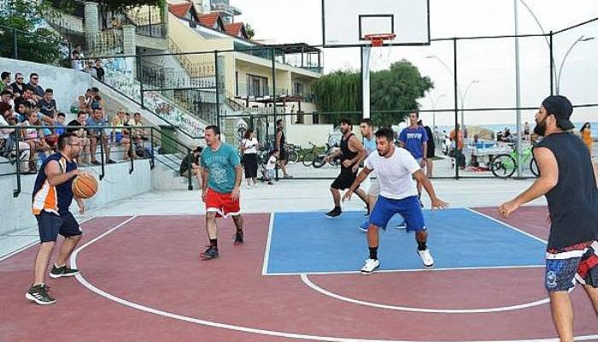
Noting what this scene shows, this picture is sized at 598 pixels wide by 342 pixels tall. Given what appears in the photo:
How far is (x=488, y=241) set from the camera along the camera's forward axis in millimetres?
9938

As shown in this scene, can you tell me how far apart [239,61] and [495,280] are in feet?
124

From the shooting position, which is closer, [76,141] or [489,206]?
[76,141]

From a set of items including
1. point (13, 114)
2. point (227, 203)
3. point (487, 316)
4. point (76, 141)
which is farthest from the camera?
point (13, 114)

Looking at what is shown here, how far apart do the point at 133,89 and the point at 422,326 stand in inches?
817

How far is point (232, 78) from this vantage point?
137 feet

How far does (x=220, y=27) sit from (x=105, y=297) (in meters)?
47.6

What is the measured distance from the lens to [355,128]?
1735 inches

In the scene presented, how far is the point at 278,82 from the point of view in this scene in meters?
51.9

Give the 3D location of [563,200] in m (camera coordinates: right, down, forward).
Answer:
(1.90, 0.21, 4.62)

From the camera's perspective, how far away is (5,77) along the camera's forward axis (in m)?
16.3

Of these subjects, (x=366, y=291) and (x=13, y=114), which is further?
(x=13, y=114)

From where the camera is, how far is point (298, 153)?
1286 inches

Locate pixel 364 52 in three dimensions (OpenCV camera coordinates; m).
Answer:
(1.64, -2.97, 16.17)

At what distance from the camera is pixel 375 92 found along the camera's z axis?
60688 mm

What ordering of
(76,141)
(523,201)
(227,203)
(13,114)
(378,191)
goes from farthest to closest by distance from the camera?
(13,114) > (378,191) > (227,203) > (76,141) > (523,201)

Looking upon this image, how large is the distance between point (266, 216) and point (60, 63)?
1290 cm

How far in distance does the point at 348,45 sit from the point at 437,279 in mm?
9149

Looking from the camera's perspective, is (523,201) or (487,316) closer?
(523,201)

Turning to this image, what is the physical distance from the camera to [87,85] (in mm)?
22906

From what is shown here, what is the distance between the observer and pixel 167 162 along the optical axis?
67.8 feet

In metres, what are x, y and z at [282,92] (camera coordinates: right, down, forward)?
(-1.31, -6.16, 50.75)

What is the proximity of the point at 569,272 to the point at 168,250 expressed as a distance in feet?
21.4
